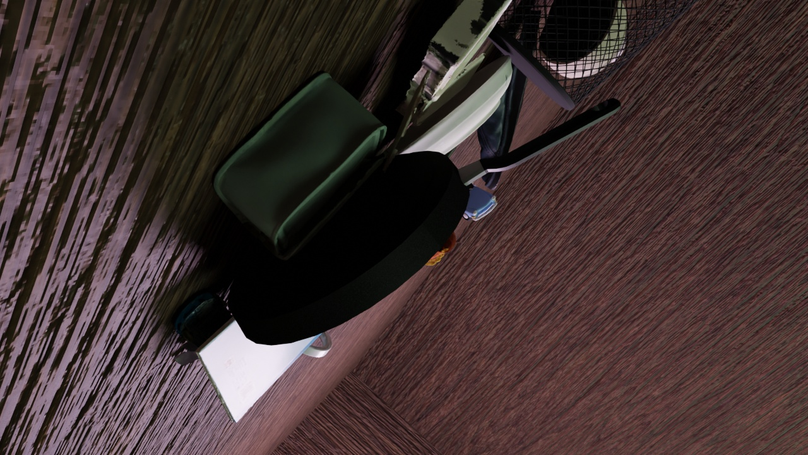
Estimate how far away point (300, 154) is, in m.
0.408
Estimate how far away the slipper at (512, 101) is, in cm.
84.5
